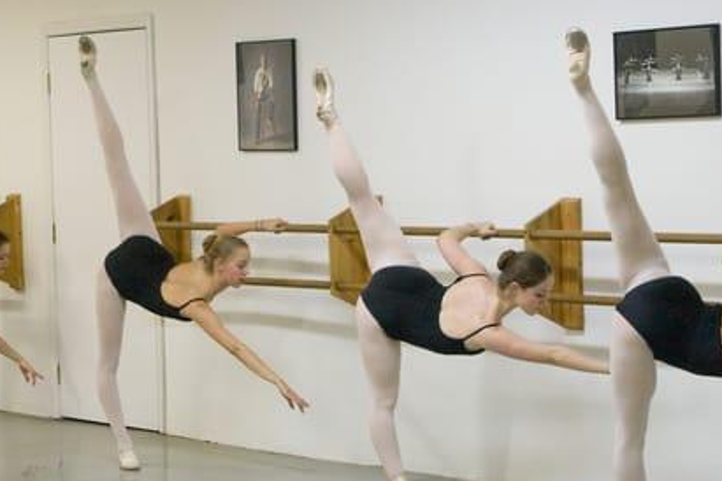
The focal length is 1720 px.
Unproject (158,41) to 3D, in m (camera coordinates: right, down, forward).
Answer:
(-1.02, -1.01, 8.68)

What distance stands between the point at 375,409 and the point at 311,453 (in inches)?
53.2

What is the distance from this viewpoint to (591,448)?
6796mm

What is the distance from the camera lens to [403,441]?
298 inches

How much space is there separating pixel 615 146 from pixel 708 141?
36.1 inches

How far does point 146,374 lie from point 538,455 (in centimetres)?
262

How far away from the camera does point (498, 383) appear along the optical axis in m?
7.18

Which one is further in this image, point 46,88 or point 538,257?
point 46,88

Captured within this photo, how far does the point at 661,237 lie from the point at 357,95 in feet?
6.58

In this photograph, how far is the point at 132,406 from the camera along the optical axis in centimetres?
898

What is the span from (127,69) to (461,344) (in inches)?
130

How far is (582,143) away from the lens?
6.80 metres

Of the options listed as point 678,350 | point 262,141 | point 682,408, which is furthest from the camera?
point 262,141

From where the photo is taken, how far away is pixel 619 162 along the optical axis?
5.55 meters

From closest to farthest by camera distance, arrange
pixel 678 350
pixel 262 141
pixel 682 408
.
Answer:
pixel 678 350 → pixel 682 408 → pixel 262 141

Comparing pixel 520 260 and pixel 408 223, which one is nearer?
pixel 520 260

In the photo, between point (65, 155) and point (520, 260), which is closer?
point (520, 260)

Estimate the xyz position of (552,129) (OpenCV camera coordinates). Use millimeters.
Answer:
(766, -446, 6894)

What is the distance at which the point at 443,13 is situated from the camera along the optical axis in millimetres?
7298

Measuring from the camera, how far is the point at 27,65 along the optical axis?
31.2ft

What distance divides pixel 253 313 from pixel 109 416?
92cm

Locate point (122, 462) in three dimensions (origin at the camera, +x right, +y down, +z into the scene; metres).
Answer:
(-1.07, 1.00, 7.68)

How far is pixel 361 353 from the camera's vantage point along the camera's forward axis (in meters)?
7.24
